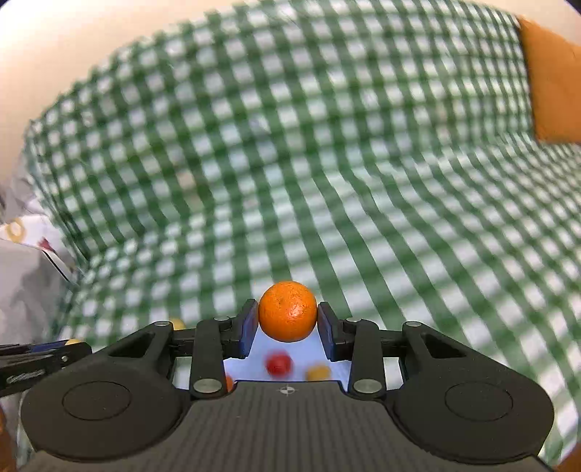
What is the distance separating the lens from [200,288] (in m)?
0.43

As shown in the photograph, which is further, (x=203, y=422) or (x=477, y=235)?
(x=477, y=235)

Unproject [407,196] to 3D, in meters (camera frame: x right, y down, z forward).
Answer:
(0.231, -0.091, 0.486)

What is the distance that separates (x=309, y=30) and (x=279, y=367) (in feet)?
1.98

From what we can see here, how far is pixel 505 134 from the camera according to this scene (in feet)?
1.85

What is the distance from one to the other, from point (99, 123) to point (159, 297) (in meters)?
0.41

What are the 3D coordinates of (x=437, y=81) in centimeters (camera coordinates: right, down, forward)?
(35.9, -38.7, 49.5)

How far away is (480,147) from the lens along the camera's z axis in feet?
1.78

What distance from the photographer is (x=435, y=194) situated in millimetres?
472

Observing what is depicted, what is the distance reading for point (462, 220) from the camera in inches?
15.82

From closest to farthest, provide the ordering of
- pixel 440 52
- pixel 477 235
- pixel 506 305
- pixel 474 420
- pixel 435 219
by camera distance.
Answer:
1. pixel 474 420
2. pixel 506 305
3. pixel 477 235
4. pixel 435 219
5. pixel 440 52

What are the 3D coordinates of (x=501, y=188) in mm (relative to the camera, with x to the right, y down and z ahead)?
(457, -118, 440)

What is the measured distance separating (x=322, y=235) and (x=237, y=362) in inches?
9.61

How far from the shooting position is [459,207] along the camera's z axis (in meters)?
0.43

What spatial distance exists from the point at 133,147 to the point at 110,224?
198 millimetres

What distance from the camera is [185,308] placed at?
40.2 cm

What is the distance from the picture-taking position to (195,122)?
49.4 centimetres

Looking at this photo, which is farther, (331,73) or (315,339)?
(331,73)

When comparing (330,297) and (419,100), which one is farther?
(419,100)

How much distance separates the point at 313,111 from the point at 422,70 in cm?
29.5

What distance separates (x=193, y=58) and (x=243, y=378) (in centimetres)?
57.2

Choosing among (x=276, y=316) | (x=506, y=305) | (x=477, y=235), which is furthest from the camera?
(x=477, y=235)

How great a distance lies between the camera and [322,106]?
0.51 m
